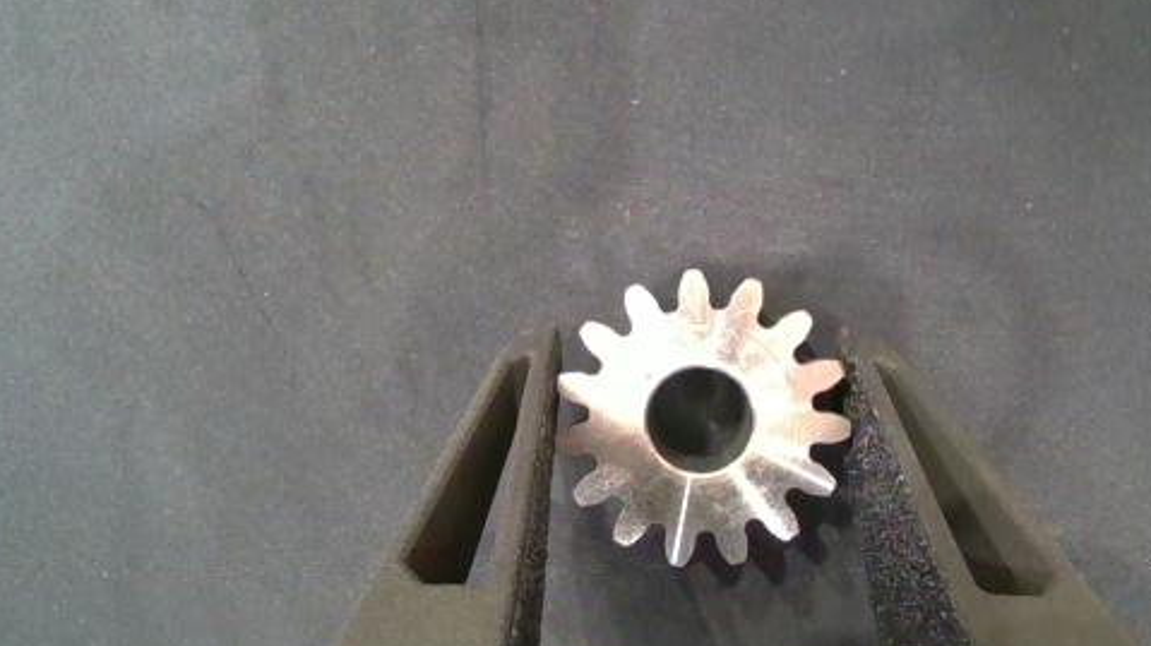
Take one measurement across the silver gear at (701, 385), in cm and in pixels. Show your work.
Physical span: about 3.8 cm
Edges: (697, 272), (707, 529)
Span in the image = sqrt((707 - 697)^2 + (529 - 272)^2) = 257 px
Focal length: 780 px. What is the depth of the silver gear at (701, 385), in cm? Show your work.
Depth = focal length * physical span / span in the image = 780 * 3.8 / 257 = 11.5 cm
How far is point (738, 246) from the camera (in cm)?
13.1
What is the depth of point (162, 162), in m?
0.14
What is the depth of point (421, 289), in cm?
13.5
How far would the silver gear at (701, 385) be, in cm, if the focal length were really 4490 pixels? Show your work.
Depth = focal length * physical span / span in the image = 4490 * 3.8 / 257 = 66.4 cm
